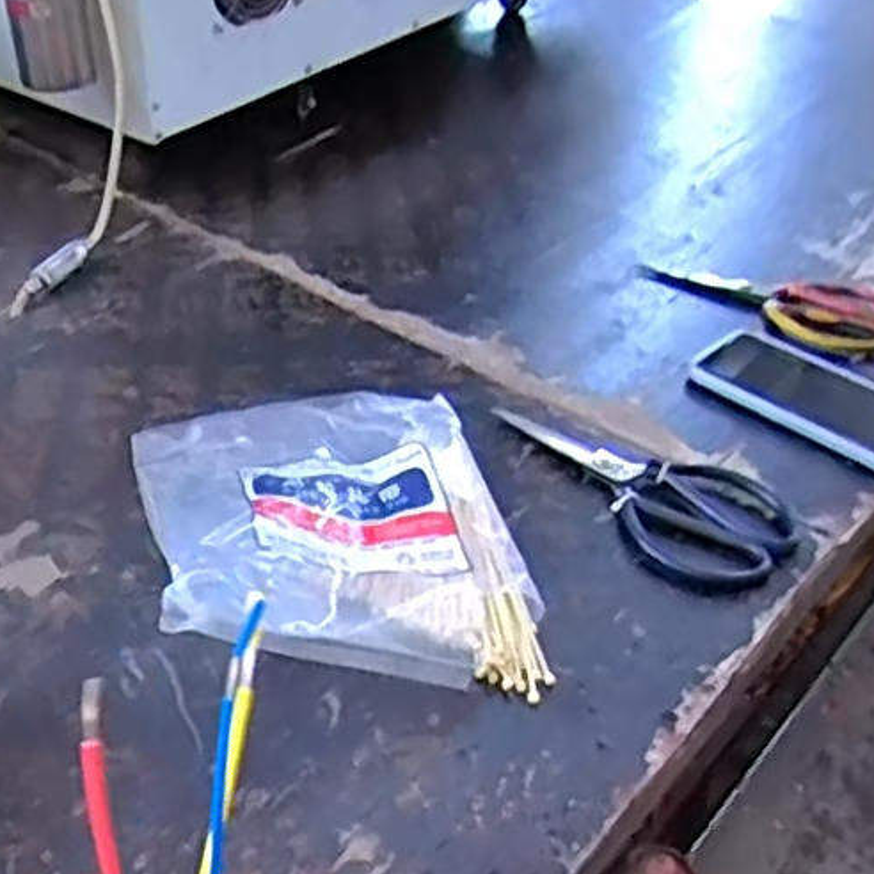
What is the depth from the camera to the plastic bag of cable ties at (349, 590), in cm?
58.5
